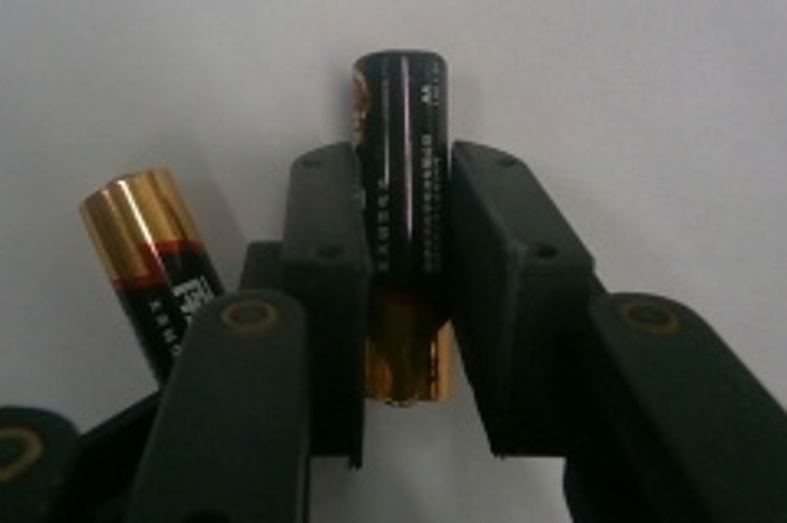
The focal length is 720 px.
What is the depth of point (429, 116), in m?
0.091
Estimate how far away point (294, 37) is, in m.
0.118
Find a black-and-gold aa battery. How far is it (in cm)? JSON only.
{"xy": [139, 222], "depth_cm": 9.9}
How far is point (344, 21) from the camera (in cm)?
11.8
